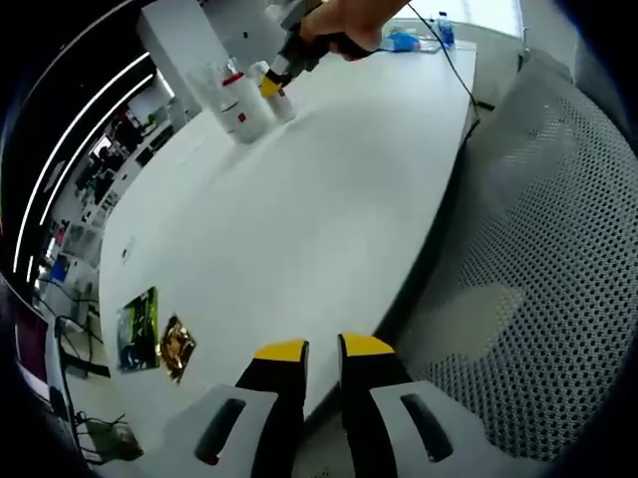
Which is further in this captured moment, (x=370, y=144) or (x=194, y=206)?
(x=194, y=206)

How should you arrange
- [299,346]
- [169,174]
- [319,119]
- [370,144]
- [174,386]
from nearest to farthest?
1. [299,346]
2. [174,386]
3. [370,144]
4. [319,119]
5. [169,174]

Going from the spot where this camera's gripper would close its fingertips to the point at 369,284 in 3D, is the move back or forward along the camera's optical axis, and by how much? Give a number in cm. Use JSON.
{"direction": "forward", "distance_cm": 3.2}

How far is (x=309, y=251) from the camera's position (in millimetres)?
187

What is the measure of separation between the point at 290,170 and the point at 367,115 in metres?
0.158

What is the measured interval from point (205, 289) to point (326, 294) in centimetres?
13.5

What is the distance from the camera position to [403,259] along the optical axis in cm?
15.8

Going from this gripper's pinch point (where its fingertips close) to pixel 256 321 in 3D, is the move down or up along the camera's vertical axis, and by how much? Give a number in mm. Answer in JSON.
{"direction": "down", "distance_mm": 20}

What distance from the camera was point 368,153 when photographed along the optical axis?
0.234m

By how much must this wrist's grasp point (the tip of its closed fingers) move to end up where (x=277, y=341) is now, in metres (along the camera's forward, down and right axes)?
(0.027, 0.030, -0.033)

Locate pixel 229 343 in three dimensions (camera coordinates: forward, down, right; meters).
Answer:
(0.161, 0.093, -0.084)

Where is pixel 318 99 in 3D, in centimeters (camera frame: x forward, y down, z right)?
(38.0, -29.8, -0.9)

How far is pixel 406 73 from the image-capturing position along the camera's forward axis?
37.8 centimetres

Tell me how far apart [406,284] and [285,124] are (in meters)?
0.338

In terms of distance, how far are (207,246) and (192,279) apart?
45 millimetres

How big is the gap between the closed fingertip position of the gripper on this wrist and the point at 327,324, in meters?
0.029

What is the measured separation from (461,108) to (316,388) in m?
0.420

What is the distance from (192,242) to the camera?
248 millimetres

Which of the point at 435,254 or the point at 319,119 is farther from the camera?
the point at 319,119

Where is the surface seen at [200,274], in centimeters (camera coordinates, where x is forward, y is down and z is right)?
(21.3, 4.1, -14.1)

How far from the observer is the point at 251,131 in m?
0.336

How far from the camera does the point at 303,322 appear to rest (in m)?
0.155

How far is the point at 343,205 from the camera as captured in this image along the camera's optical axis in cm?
20.3

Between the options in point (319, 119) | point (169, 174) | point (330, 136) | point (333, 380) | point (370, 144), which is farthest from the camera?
point (169, 174)

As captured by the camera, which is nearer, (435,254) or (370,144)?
(435,254)

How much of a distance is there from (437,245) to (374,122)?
0.205 metres

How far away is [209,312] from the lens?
0.602 feet
